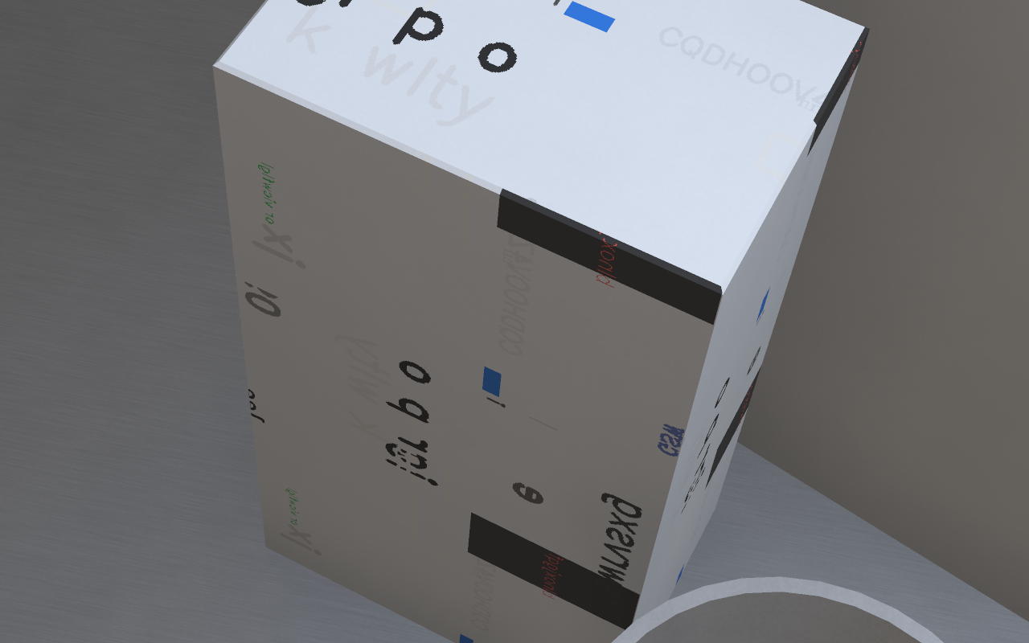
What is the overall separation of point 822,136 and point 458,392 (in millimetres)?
84

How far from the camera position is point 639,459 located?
1.136 feet

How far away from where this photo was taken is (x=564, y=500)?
0.372 metres

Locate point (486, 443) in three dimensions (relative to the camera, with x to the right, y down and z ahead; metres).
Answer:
(-0.005, 0.024, 0.369)

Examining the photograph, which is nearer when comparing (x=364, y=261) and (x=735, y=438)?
(x=364, y=261)

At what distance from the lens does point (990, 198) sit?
1.213ft

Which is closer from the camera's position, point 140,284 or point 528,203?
point 528,203

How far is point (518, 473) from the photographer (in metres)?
0.373

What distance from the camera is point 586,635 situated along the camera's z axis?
415mm

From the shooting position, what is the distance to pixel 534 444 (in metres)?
0.361

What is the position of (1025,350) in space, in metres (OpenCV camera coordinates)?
(0.106, 0.006, 0.395)

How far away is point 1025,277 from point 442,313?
0.399ft

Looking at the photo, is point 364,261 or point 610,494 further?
point 610,494

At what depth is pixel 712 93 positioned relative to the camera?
0.317m

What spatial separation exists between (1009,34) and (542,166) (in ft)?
0.304

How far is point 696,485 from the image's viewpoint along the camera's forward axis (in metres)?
0.398

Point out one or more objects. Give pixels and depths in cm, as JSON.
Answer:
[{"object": "box", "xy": [514, 285], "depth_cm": 32.2}]

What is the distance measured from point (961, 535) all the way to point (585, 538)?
12.2cm
